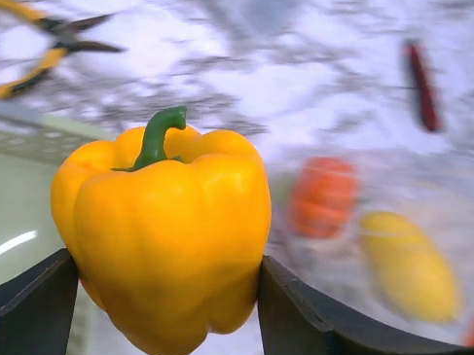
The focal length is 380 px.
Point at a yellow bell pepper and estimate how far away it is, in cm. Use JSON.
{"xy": [164, 236], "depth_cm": 10.7}
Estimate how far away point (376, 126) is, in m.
0.561
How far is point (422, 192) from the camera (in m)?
0.575
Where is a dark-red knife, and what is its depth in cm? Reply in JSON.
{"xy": [421, 71], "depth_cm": 60.0}
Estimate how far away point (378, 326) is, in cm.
8.1
